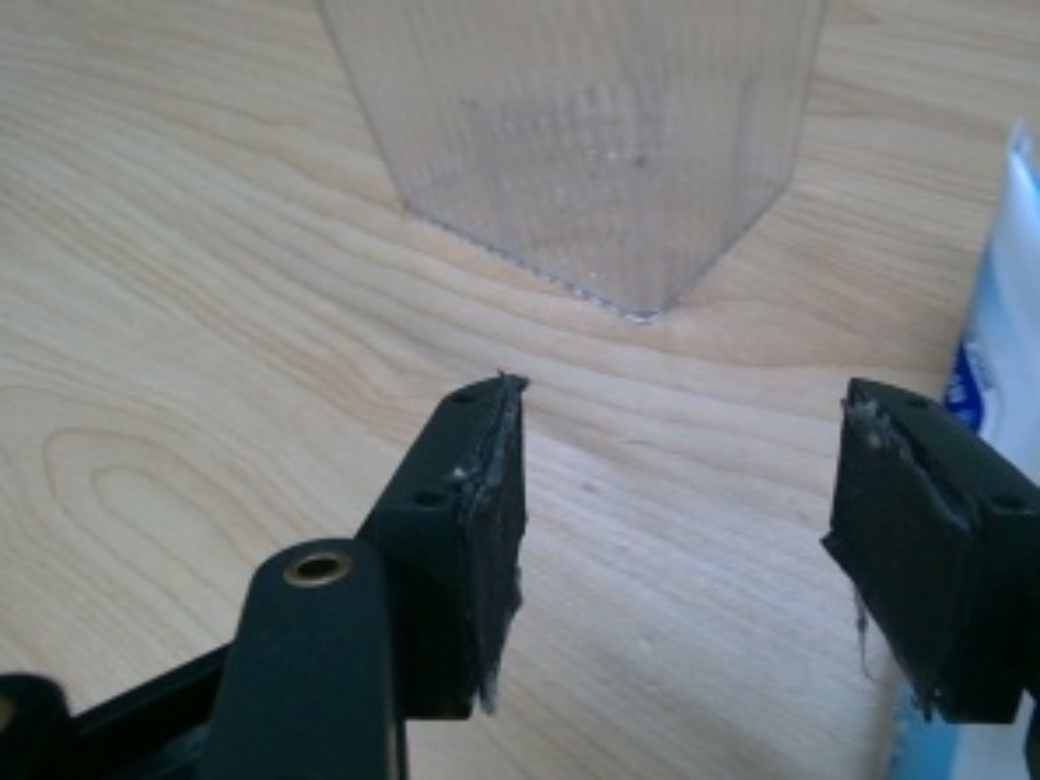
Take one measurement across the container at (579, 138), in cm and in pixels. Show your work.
Real size: about 11.8 cm
Opposite edges: (383, 155), (796, 155)
Size in the image = 796 - 383 = 413 px
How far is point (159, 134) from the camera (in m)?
0.279
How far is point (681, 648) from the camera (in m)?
0.149
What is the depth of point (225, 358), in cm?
20.6
